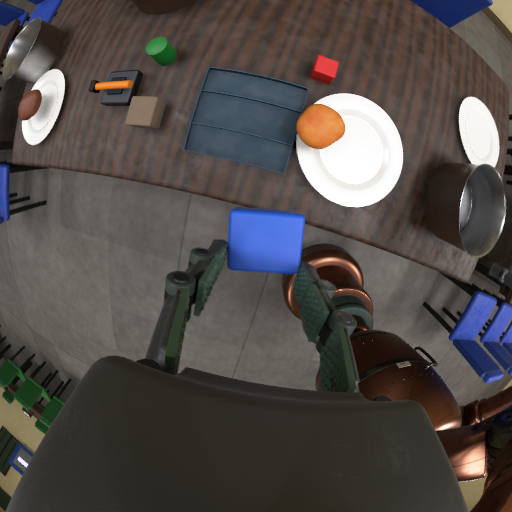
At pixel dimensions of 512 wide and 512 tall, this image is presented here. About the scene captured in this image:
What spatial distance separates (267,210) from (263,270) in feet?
0.160

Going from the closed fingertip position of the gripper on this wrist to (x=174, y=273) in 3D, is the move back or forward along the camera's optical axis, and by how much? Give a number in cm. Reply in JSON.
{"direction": "back", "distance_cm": 5.9}

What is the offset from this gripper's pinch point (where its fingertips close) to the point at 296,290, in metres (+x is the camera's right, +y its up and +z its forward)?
(0.029, -0.013, 0.007)

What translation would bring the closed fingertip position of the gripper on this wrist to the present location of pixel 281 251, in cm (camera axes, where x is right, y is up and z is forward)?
(1.6, 1.8, 0.5)

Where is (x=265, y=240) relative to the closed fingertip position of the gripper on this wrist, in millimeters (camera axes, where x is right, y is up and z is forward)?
(3, 27, 3)

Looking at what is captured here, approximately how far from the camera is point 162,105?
1.343ft

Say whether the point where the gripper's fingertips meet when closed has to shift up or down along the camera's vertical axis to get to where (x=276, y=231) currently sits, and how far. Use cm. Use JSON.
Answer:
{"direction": "up", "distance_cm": 3.3}

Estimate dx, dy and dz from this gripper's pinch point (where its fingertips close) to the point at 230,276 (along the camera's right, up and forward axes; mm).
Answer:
(-174, -122, 1301)

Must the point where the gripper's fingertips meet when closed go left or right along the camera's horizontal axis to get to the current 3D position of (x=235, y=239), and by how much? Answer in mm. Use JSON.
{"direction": "left", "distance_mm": 20}

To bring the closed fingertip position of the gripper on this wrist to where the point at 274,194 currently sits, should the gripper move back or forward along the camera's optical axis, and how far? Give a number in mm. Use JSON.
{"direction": "forward", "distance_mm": 333}

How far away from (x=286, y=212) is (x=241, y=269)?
5.8 centimetres

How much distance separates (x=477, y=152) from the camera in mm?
404

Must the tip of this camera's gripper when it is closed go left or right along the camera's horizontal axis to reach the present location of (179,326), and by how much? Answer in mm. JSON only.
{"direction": "left", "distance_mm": 33}

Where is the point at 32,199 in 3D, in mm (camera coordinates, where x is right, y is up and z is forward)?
(-2097, 530, 1280)

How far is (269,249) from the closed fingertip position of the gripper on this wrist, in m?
0.021

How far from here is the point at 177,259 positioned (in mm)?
1439

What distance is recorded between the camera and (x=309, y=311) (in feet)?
0.457

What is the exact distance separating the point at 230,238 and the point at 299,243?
54 mm

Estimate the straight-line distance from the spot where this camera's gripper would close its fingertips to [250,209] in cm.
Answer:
5.3

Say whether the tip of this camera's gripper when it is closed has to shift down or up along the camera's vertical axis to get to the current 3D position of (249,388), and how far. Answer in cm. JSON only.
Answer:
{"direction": "down", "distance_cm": 1.8}
